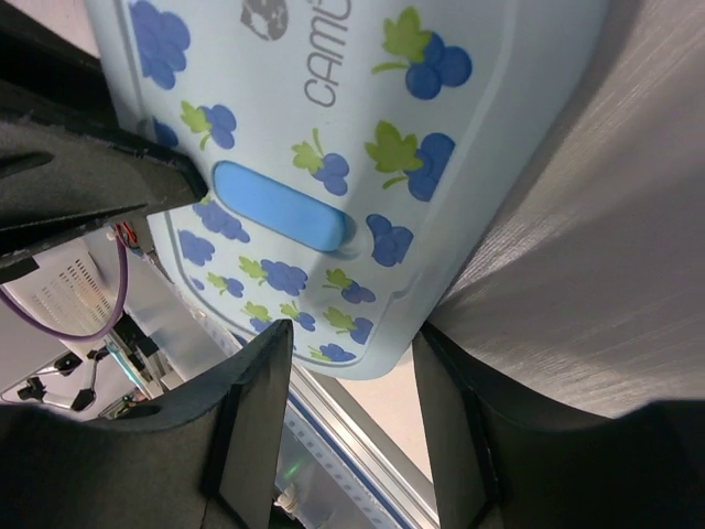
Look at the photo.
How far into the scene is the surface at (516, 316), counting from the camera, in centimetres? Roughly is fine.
The depth is 11 centimetres.
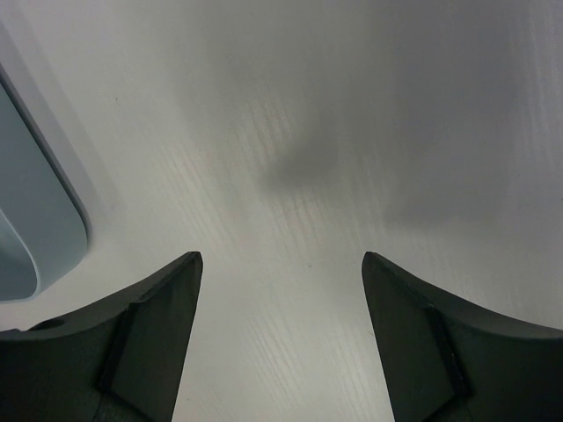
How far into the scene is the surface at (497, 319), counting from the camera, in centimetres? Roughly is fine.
The depth is 8 centimetres.
